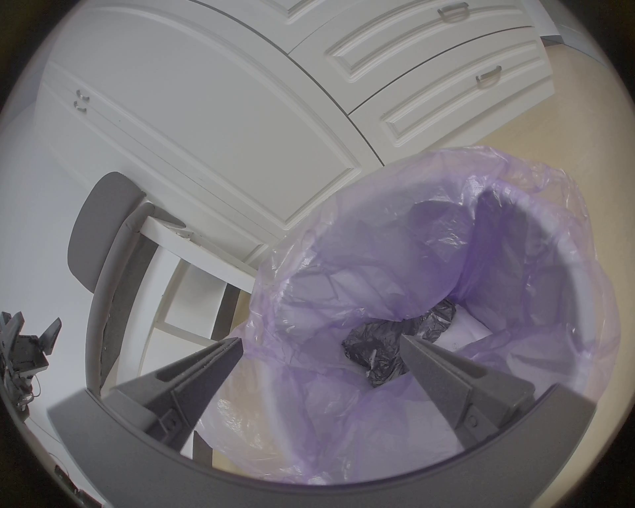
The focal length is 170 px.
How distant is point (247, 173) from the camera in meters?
0.411

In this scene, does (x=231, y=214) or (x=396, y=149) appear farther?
(x=231, y=214)

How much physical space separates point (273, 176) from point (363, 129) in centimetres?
25.3

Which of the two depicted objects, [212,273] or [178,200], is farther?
[178,200]

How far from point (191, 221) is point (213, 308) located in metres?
0.538

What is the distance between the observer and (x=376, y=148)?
367 millimetres

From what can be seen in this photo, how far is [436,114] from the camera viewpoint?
0.285 meters

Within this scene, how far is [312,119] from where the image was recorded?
32.2 centimetres

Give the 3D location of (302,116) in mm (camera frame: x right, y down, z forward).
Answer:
(-33, -303, 315)

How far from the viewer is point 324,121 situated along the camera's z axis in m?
0.325

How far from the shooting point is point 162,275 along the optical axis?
0.611ft

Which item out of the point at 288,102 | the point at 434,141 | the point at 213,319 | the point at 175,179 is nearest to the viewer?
the point at 288,102

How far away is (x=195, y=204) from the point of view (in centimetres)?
46.7

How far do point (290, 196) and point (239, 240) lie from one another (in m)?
0.265

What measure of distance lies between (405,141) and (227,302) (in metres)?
1.087

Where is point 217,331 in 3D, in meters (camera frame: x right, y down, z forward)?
(-0.527, 0.407, 0.777)

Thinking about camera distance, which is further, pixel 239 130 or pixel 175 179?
pixel 175 179

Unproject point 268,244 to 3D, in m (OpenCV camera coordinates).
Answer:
(-0.178, -0.036, 0.611)

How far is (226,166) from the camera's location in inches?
15.38

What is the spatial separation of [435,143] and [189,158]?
653 mm

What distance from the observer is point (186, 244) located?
201 mm

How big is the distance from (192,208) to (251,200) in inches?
8.50

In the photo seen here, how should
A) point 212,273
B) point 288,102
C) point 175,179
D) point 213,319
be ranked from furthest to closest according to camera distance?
point 213,319 > point 175,179 > point 288,102 > point 212,273
